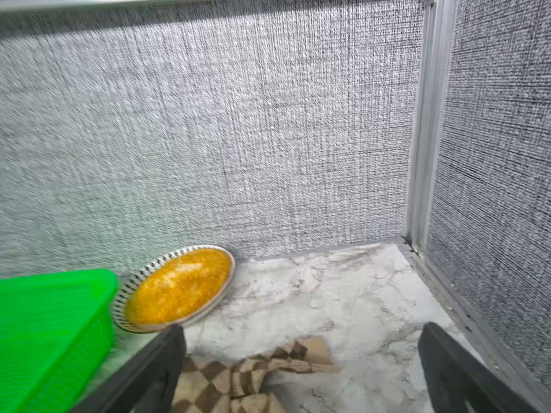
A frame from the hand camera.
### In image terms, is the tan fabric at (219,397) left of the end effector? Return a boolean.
true

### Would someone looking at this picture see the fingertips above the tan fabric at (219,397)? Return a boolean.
true

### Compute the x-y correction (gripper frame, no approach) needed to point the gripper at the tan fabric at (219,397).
left 9.9 cm, down 23.9 cm

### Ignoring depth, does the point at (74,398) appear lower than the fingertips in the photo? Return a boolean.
true

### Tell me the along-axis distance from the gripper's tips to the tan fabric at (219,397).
10.0 cm

